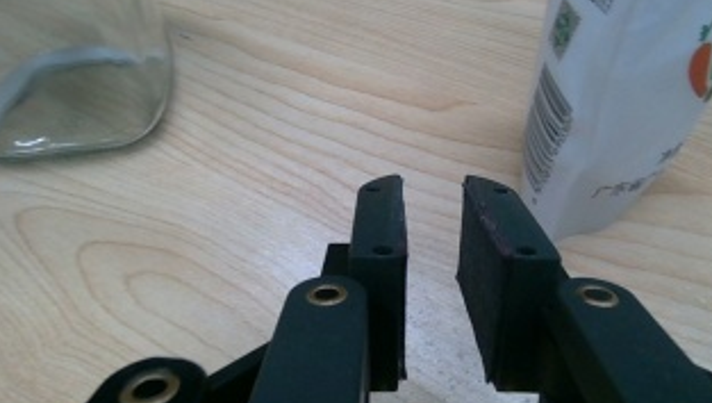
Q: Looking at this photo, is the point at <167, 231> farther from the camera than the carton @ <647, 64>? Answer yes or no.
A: yes
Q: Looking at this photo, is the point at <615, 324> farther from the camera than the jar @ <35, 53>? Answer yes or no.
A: no
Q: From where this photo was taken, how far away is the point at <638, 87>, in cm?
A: Its depth is about 11.2cm.
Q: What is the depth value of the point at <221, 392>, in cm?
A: Close to 6.5cm.
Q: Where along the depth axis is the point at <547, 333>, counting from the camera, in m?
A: Looks like 0.072m.
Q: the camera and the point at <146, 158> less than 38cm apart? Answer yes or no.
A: yes
